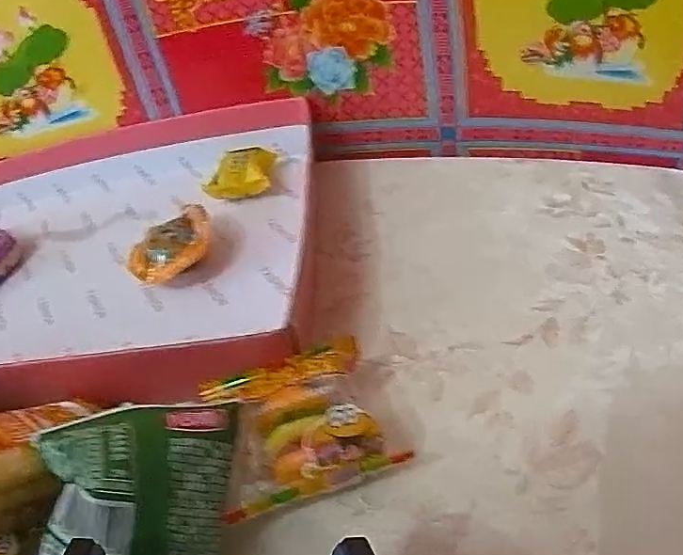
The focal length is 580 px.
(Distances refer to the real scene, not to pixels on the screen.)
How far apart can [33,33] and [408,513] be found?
0.286 m

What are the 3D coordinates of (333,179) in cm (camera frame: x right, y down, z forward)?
(-0.3, -4.9, 28.7)

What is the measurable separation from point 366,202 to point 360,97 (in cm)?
6.0

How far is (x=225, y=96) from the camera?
0.943 ft

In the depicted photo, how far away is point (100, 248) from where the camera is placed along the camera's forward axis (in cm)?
26.1

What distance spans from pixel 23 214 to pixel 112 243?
8.9 cm

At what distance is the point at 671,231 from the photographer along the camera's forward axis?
0.229m

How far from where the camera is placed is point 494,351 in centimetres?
19.0

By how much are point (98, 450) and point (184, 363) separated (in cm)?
4.9

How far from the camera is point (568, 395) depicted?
0.172 meters

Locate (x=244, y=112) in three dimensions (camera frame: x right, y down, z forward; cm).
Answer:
(-4.7, -8.7, 29.0)

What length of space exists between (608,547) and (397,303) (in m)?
0.113

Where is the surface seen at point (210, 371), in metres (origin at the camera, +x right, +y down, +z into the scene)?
(-0.039, 0.028, 0.167)

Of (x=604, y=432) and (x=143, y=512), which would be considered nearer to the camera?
(x=143, y=512)

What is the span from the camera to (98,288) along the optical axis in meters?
0.238

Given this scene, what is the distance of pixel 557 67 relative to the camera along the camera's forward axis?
262mm

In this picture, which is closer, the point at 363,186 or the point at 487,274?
the point at 487,274

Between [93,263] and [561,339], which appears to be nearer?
[561,339]

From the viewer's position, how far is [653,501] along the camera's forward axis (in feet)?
0.458

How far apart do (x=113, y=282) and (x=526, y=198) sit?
0.189 metres

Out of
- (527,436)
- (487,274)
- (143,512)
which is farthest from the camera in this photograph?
(487,274)

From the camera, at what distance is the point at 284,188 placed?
0.276m

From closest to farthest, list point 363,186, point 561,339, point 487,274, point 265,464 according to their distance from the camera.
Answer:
point 265,464
point 561,339
point 487,274
point 363,186
